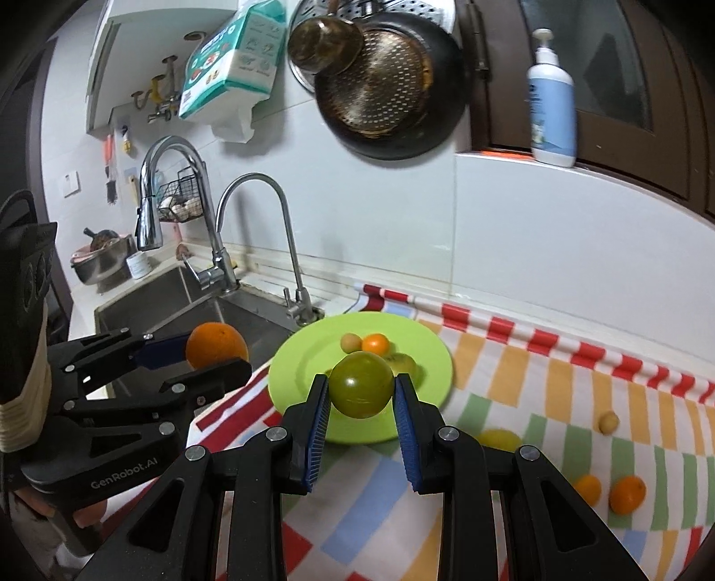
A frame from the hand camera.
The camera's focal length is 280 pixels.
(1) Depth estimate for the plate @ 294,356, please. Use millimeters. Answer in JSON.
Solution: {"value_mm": 354}
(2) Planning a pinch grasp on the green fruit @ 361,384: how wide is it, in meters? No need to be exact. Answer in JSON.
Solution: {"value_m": 0.03}
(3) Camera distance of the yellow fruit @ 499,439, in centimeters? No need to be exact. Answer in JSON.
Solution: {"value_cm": 23}
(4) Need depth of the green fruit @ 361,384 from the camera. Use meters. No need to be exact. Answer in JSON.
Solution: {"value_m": 0.11}
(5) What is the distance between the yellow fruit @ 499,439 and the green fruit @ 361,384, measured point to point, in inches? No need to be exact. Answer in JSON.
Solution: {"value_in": 9}
